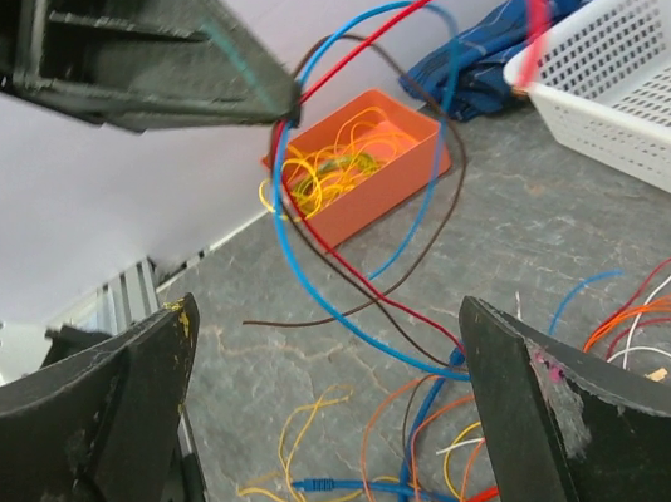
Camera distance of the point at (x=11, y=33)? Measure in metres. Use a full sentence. Along the camera's viewing axis, the point at (x=11, y=33) is 0.153m out.
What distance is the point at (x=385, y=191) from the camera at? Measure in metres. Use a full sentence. The distance from the camera to the point at (x=385, y=191) is 0.573m.
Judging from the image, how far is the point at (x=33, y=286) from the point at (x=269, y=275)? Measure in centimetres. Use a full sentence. The distance of the point at (x=33, y=286) from the point at (x=269, y=275) is about 37.2cm.
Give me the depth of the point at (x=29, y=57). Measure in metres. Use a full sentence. Measured from the camera, the point at (x=29, y=57) is 0.149m away.
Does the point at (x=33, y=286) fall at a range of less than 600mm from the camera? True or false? False
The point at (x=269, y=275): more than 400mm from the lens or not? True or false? True
